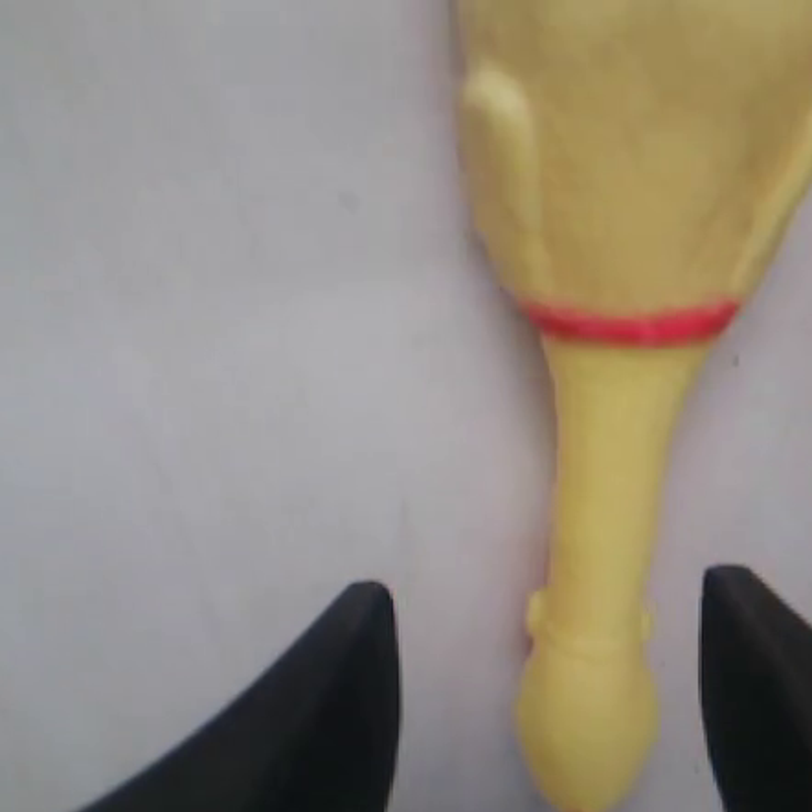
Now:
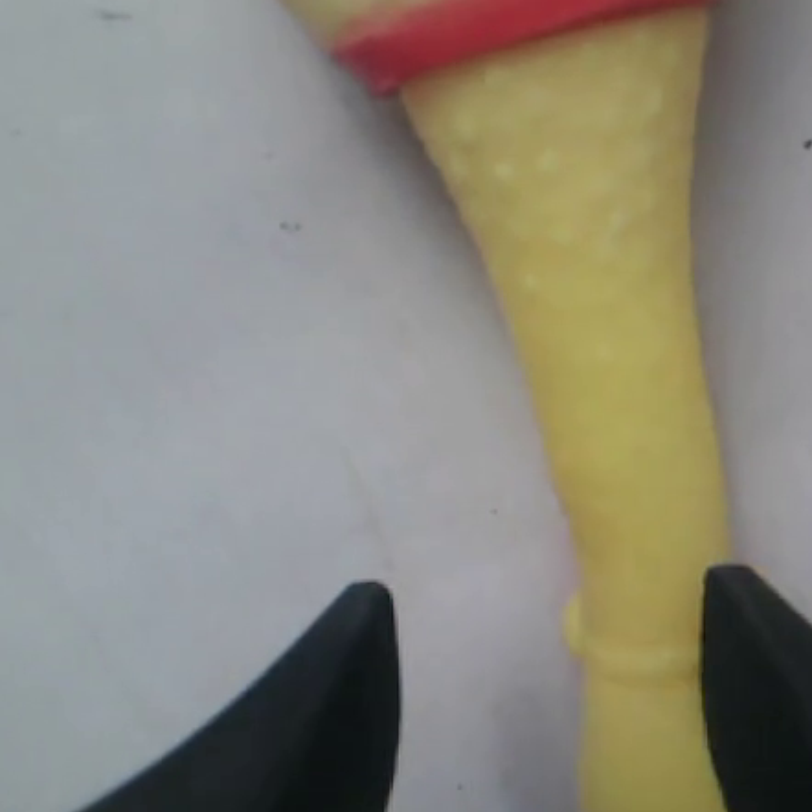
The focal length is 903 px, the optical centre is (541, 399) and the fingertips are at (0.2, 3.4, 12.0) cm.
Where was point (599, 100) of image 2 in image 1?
[658, 372]
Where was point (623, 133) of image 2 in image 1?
[663, 387]
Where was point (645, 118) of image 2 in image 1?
[674, 381]
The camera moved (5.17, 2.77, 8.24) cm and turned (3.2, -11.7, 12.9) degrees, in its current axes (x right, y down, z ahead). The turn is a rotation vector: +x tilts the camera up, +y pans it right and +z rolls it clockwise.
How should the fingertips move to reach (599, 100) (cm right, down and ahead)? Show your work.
In image 1: (658, 372)
Lens distortion: small
Corrected for the turn = (658, 372) rotated by (-3.2, 11.7, -12.9) degrees = (848, 374)
Parallax in y = 374 - 100 = 274 px
Pixels from centre = 374 - 399 = -25 px
Depth = (focal length × move down - pixels from centre × move ahead) / parallax = (903 × 2.77 - (-25) × 8.24) / 274 = (2501.31 - (-206)) / 274 = 2707.31 / 274 = 9.9 cm
Right of the camera = (x - centre x) × depth / focal length = (599 - 541) × 9.9 / 903 = 0.6 cm
Down from the camera = (y - centre y) × depth / focal length = (100 - 399) × 9.9 / 903 = -3.3 cm
From the fingertips = (right, down, depth) - fingertips = (0.6, -3.3, 9.9) - (0.2, 3.4, 12.0) = (0.4, -6.7, -2.1) cm
Would closing now pinch that exact spot? no
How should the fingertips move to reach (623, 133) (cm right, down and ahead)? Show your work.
In image 1: (663, 387)
Lens distortion: small
Corrected for the turn = (663, 387) rotated by (-3.2, 11.7, -12.9) degrees = (857, 388)
Parallax in y = 388 - 133 = 255 px
Pixels from centre = 388 - 399 = -11 px
Depth = (focal length × move down - pixels from centre × move ahead) / parallax = (903 × 2.77 - (-11) × 8.24) / 255 = (2501.31 - (-90.64)) / 255 = 2591.95 / 255 = 10.2 cm
Right of the camera = (x - centre x) × depth / focal length = (623 - 541) × 10.2 / 903 = 0.9 cm
Down from the camera = (y - centre y) × depth / focal length = (133 - 399) × 10.2 / 903 = -3.0 cm
From the fingertips = (right, down, depth) - fingertips = (0.9, -3.0, 10.2) - (0.2, 3.4, 12.0) = (0.7, -6.4, -1.8) cm
Would closing now pinch that exact spot? no
